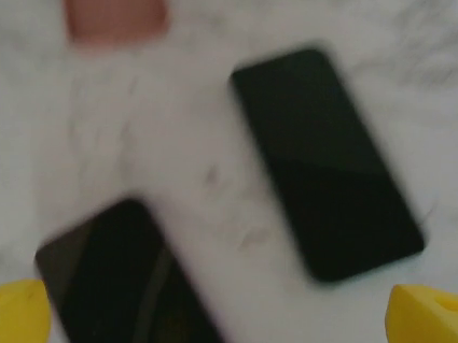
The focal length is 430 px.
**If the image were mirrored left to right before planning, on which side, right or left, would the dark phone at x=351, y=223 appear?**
Left

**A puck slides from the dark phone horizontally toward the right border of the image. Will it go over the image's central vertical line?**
No

